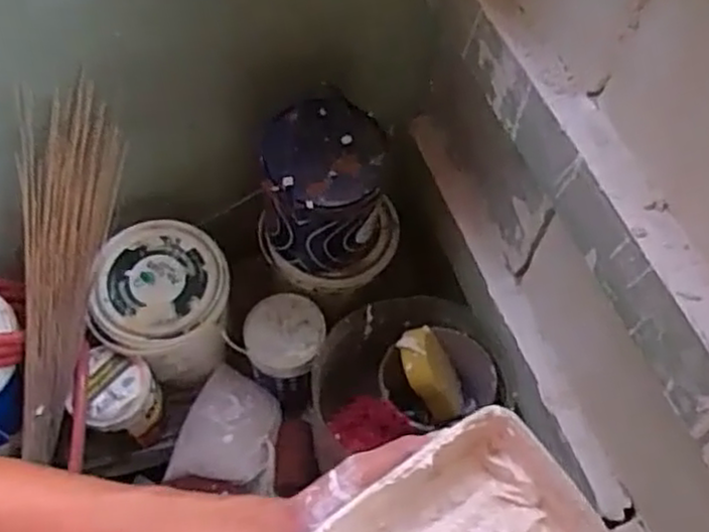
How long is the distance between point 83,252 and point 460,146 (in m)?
0.463

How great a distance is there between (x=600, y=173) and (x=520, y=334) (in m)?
0.293

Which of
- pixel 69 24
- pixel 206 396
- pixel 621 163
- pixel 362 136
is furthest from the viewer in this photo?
pixel 206 396

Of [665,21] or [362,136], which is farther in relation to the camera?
[362,136]

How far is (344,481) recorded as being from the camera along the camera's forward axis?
432 millimetres

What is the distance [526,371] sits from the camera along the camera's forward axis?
844mm

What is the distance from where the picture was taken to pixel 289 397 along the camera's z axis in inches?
38.58

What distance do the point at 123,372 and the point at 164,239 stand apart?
0.590 ft

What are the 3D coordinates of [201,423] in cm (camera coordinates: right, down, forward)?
(-19.5, 20.1, 91.3)

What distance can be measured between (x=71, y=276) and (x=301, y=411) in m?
0.347

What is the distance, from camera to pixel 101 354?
905 mm

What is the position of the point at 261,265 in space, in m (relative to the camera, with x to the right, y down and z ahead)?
(-0.151, -0.001, 1.161)

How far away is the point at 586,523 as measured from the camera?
1.383 ft

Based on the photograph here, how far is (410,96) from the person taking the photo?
2.914 ft

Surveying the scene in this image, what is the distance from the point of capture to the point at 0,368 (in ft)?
2.753

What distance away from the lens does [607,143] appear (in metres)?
0.621

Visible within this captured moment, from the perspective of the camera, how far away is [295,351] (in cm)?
91.5

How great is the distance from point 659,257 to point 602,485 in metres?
0.293

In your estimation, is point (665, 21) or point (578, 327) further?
point (578, 327)

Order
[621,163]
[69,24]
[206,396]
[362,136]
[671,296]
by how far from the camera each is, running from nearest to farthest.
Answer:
[671,296] → [621,163] → [69,24] → [362,136] → [206,396]

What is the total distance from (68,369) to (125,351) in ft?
0.225

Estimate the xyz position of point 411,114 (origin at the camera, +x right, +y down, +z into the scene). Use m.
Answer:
(0.071, -0.189, 0.897)

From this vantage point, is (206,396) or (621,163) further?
(206,396)
